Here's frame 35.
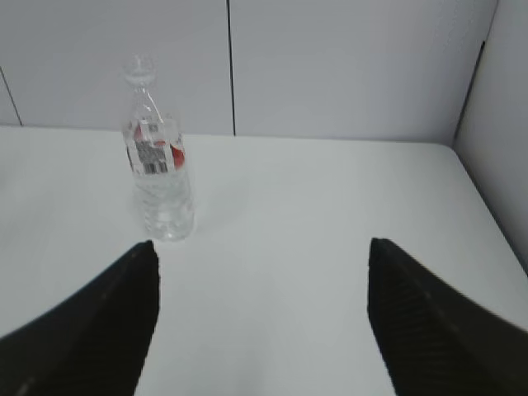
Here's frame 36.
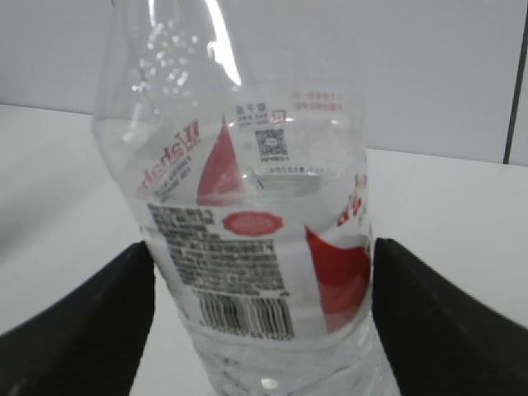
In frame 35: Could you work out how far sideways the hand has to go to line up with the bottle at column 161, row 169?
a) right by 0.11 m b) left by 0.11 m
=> b
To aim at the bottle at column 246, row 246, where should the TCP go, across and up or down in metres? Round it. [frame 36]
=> left by 0.00 m / up by 0.02 m
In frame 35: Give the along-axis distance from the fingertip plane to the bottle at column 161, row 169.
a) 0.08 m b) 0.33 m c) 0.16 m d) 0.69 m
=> b
